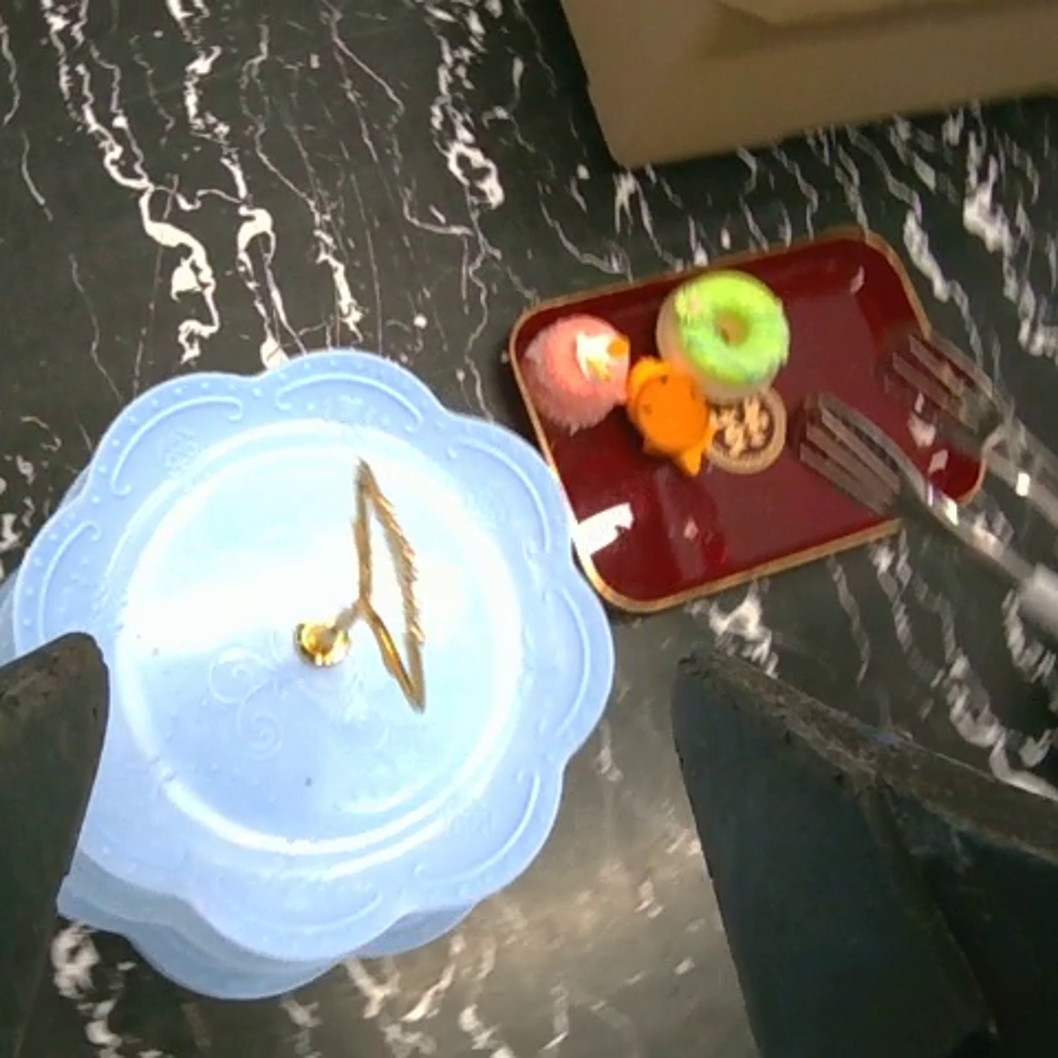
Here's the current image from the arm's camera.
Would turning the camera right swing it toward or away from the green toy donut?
toward
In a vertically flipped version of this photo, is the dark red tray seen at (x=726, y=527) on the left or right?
right
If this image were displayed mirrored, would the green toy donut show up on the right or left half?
left
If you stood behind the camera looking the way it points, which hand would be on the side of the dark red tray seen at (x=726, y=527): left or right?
right
